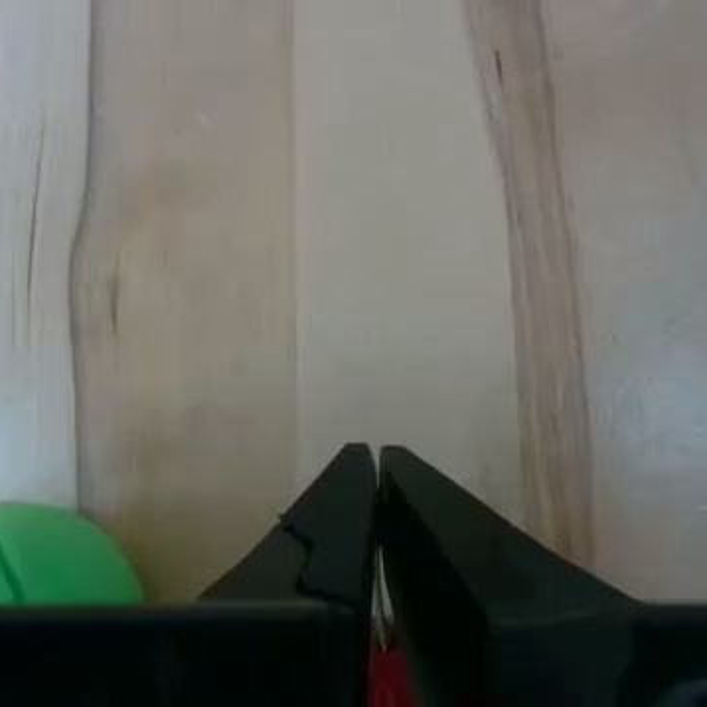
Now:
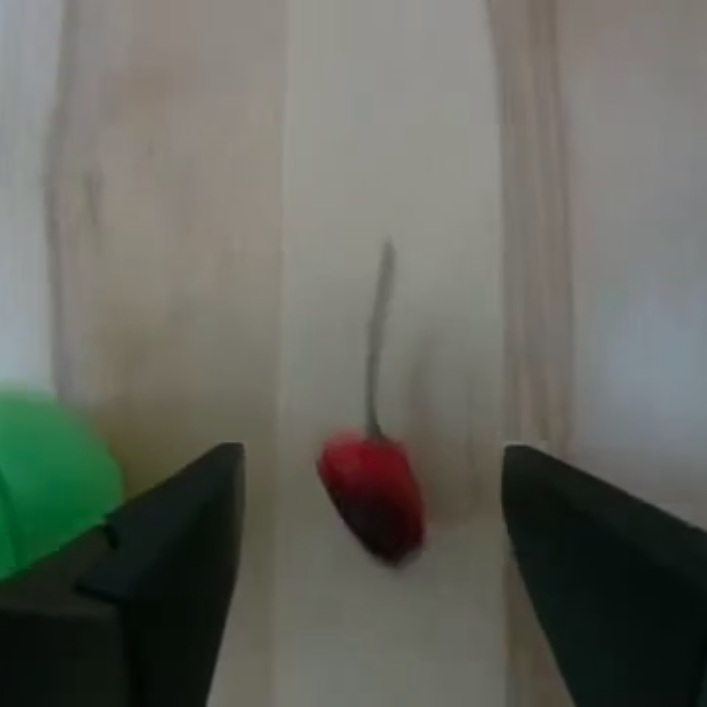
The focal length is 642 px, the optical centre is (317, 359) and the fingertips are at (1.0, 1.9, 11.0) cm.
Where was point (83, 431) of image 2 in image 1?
[103, 538]
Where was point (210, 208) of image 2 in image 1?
[224, 308]
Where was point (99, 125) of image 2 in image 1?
[119, 228]
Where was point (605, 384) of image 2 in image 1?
[624, 490]
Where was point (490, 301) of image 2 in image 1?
[503, 398]
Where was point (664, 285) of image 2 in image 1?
[677, 383]
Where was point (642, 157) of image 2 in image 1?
[648, 250]
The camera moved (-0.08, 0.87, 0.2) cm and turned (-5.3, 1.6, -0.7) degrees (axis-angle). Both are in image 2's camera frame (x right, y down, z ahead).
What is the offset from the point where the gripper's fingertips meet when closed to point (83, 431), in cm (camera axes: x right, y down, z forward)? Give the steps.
Match in image 1: (103, 538)
Lens distortion: small
Corrected for the turn = (103, 538) rotated by (5.3, -1.6, 0.7) degrees = (86, 474)
Shift in y = 474 - 431 = 43 px
Pixels from centre = 474 - 359 = 115 px
Depth = (focal length * move down - pixels from centre * move ahead) / shift = (642 * 0.87 - 115 * 0.2) / 43 = (558.54 - 23) / 43 = 535.54 / 43 = 12.5 cm
Right of the camera = (x - centre x) * depth / focal length = (83 - 317) * 12.5 / 642 = -4.6 cm
Down from the camera = (y - centre y) * depth / focal length = (431 - 359) * 12.5 / 642 = 1.4 cm
From the fingertips = (right, down, depth) - fingertips = (-4.6, 1.4, 12.5) - (1.0, 1.9, 11.0) = (-5.6, -0.5, 1.5) cm
Between the fingers? no
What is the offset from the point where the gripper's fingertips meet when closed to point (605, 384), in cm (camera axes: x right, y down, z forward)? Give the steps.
Match in image 1: (624, 490)
Lens distortion: small
Corrected for the turn = (624, 490) rotated by (5.3, -1.6, 0.7) degrees = (597, 431)
Shift in y = 431 - 384 = 47 px
Pixels from centre = 431 - 359 = 72 px
Depth = (focal length * move down - pixels from centre * move ahead) / shift = (642 * 0.87 - 72 * 0.2) / 47 = (558.54 - 14.4) / 47 = 544.14 / 47 = 11.6 cm
Right of the camera = (x - centre x) * depth / focal length = (605 - 317) * 11.6 / 642 = 5.2 cm
Down from the camera = (y - centre y) * depth / focal length = (384 - 359) * 11.6 / 642 = 0.5 cm
From the fingertips = (right, down, depth) - fingertips = (5.2, 0.5, 11.6) - (1.0, 1.9, 11.0) = (4.2, -1.4, 0.6) cm
Between the fingers? maybe
